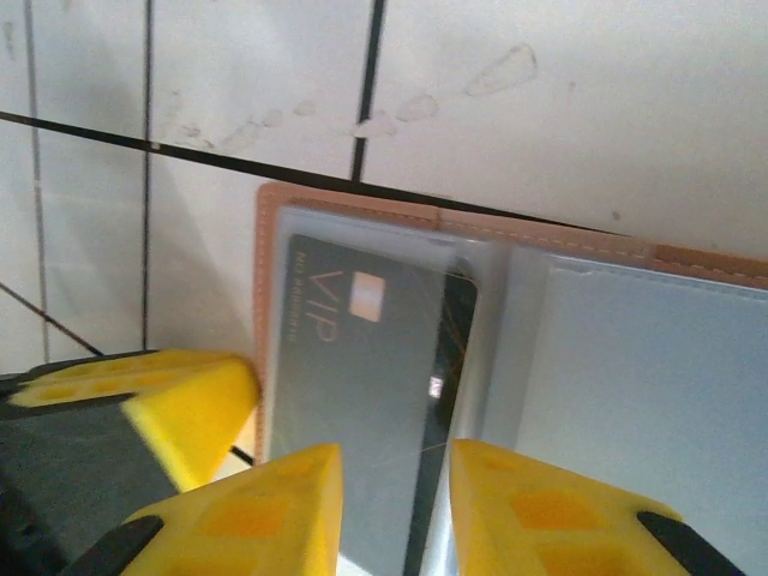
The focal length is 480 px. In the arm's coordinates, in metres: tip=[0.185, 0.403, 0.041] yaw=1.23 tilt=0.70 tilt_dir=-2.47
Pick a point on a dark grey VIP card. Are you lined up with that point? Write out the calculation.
Dark grey VIP card: at (361, 348)
Going straight down, the gripper lands at: (440, 436)
Offset right in the picture ≈ -0.022 m
Offset up in the picture ≈ 0.019 m
Picture right, in the arm's axes = (cos(yaw), sin(yaw)) = (cos(1.23), sin(1.23)) = (0.334, 0.942)
Picture up, in the arm's axes = (-sin(yaw), cos(yaw)) = (-0.942, 0.334)
Move = offset right * picture right + offset up * picture up = -0.022 * (0.334, 0.942) + 0.019 * (-0.942, 0.334) = (-0.025, -0.014) m
Goal = tip + move = (0.185, 0.403) + (-0.025, -0.014) = (0.160, 0.389) m
Distance to move = sqrt((-0.025)^2 + (-0.014)^2) = 0.029 m
Lined up (within 0.02 m)? 0.029 >= 0.02, so no
